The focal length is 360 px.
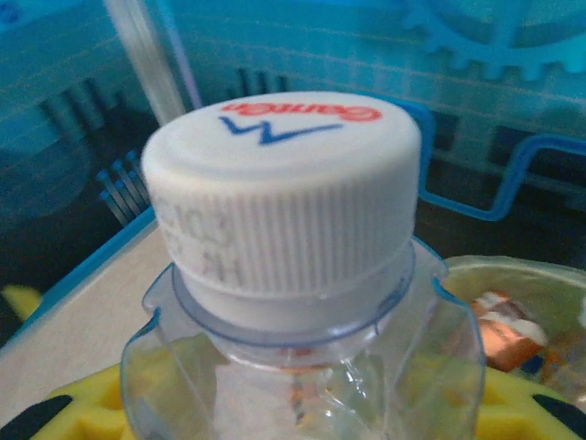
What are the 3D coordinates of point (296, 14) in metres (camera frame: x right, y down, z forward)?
(0.002, -0.280, 0.476)

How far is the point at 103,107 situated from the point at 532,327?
0.747m

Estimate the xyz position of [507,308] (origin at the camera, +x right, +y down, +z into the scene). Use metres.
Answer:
(0.174, 0.069, 0.290)

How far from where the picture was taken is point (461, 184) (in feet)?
1.628

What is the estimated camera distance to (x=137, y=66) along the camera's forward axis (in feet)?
2.299

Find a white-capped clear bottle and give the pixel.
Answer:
(274,312)

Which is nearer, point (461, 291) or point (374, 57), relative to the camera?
point (461, 291)

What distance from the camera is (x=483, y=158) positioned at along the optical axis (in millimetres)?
451

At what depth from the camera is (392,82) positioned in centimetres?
45.8

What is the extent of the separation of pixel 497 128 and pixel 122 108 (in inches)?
26.05

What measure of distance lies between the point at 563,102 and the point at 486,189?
0.140 meters

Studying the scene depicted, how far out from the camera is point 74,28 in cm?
59.4

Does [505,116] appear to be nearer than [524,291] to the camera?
No

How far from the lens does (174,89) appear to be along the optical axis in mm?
746

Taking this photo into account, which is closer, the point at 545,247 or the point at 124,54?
the point at 545,247

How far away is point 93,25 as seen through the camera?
2.015ft

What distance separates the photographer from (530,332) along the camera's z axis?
27.7 cm

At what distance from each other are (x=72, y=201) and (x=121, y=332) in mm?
278
